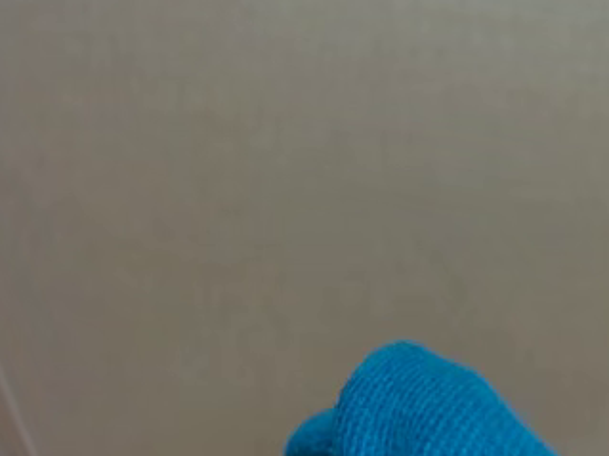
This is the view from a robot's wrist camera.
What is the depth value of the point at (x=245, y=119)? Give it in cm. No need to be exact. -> 50
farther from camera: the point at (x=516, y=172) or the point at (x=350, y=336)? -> point at (x=350, y=336)
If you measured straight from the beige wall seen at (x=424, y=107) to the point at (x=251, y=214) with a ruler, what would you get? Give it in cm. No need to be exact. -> 17
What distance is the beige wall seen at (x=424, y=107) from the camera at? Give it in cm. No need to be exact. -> 47
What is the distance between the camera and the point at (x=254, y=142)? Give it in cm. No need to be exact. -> 50
